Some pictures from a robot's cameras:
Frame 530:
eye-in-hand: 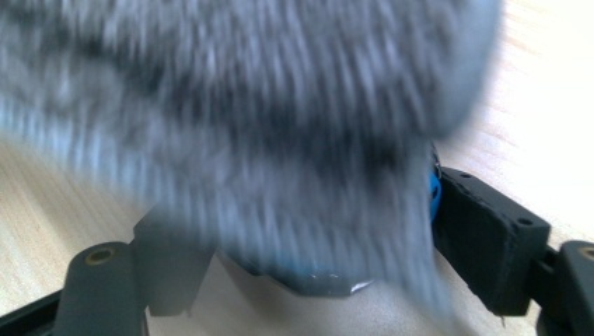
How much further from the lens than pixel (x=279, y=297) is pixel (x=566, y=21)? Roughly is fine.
7 cm.

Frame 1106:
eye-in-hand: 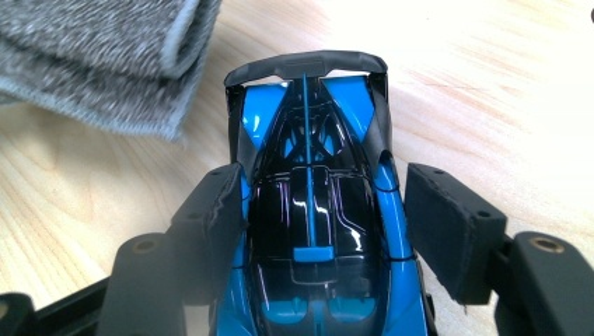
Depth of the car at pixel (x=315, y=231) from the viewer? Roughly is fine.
I'd estimate 8 cm.

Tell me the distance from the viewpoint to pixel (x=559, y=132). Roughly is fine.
Roughly 14 cm.

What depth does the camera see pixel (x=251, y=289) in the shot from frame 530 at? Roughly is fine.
It's roughly 9 cm from the lens.

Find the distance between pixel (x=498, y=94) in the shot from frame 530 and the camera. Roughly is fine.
About 13 cm.

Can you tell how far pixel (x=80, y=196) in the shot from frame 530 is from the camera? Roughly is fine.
11 cm.

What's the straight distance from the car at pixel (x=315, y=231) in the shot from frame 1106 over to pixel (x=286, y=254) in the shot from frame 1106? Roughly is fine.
Straight line: 1 cm.

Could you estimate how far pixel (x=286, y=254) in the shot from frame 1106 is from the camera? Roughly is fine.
I'd say 8 cm.

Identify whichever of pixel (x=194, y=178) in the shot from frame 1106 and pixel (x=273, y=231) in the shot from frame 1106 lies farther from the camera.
Pixel (x=194, y=178) in the shot from frame 1106 is more distant.

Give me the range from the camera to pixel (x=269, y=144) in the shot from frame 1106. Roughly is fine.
I'd estimate 10 cm.

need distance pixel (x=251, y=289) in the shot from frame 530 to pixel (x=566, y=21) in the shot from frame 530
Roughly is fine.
That's roughly 20 cm.

